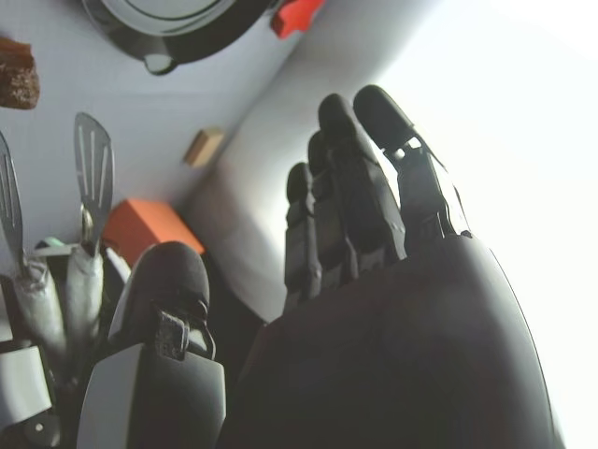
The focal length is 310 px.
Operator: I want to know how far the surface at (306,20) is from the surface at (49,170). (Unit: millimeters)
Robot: 296 mm
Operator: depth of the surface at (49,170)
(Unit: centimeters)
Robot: 27.5 cm
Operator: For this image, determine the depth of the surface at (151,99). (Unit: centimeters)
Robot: 29.3 cm
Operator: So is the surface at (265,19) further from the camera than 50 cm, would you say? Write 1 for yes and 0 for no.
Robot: 0
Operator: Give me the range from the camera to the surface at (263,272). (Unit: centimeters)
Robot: 61.4 cm
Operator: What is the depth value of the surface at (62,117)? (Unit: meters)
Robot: 0.239 m
